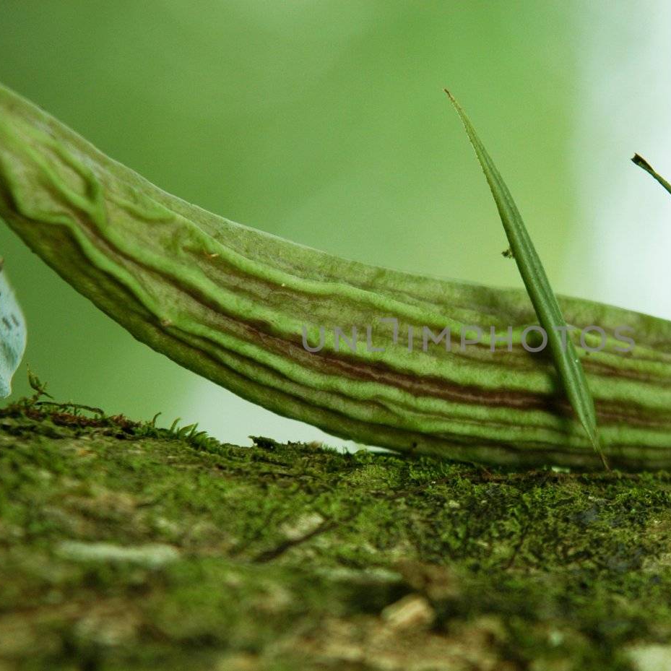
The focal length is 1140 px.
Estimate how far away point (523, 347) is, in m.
0.163
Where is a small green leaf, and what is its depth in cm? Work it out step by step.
Location: (537, 289)
Edge pixels: (446, 92), (606, 462)
Size in pixels = sqrt((606 - 446)^2 + (462 - 92)^2) = 403 px
Real size: about 5.5 cm
Distance = focal length * real size / size in pixels = 1140 * 5.5 / 403 = 15.6 cm
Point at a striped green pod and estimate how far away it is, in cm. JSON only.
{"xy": [313, 290], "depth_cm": 15.3}
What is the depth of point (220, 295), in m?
0.147
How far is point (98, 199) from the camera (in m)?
0.138
